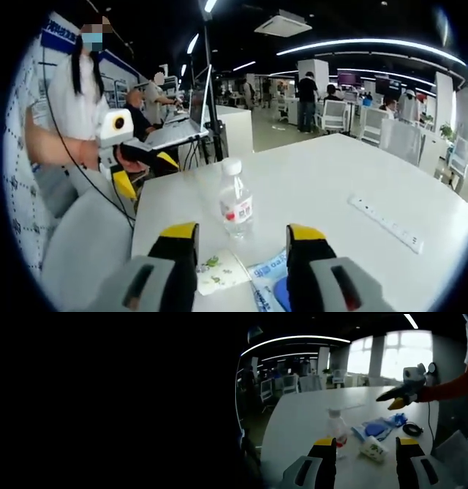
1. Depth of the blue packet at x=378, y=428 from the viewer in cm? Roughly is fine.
Roughly 40cm.
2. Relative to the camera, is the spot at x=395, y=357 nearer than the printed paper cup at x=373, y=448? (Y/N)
N.
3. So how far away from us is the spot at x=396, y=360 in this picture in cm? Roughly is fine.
Roughly 225cm.
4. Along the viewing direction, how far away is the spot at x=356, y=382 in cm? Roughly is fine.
Roughly 373cm.
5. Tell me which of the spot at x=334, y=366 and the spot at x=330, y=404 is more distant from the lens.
The spot at x=334, y=366.
